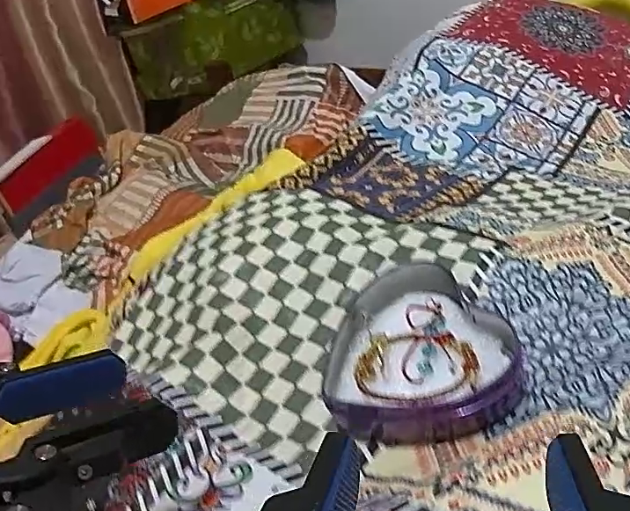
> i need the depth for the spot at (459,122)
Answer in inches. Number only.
20.9
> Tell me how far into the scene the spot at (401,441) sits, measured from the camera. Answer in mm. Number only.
259
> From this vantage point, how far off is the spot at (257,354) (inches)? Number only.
13.0
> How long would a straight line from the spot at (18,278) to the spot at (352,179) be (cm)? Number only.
65.8
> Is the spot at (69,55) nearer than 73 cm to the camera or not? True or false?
false
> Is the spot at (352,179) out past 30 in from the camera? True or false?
false
